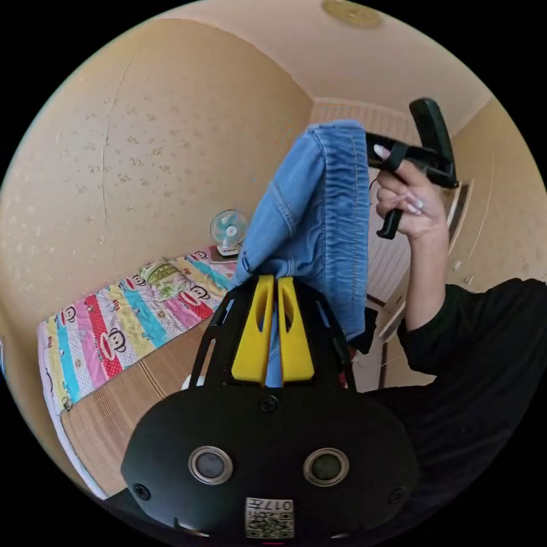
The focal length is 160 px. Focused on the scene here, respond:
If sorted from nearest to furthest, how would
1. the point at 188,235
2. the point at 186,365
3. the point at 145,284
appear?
the point at 186,365 < the point at 145,284 < the point at 188,235

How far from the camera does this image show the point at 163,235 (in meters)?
1.337

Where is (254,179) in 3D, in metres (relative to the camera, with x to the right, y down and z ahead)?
(-0.291, -1.405, 2.019)

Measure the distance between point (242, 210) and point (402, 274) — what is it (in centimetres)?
283.9

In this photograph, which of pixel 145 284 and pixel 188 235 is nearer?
pixel 145 284

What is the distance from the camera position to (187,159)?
115.1 cm

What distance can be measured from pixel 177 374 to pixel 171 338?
0.846 ft

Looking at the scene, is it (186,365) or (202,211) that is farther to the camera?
(202,211)

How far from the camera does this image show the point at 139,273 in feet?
3.954

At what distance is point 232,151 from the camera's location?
59.22 inches

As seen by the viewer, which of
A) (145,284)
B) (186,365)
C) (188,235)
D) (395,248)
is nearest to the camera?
(186,365)

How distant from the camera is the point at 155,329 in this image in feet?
2.828

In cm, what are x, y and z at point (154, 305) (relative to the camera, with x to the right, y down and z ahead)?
(-92.9, 21.3, 101.5)

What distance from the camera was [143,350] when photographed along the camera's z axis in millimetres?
704

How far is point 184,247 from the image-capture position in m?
1.612

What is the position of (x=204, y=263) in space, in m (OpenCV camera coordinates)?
(-0.755, -0.156, 1.627)

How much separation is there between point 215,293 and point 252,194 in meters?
1.584

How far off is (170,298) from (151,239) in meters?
0.648

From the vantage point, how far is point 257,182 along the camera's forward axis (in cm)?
210.1

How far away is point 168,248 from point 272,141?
2.079 metres

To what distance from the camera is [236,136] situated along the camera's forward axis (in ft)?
4.659

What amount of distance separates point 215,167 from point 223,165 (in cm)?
10.8

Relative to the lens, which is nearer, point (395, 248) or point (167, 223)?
point (167, 223)
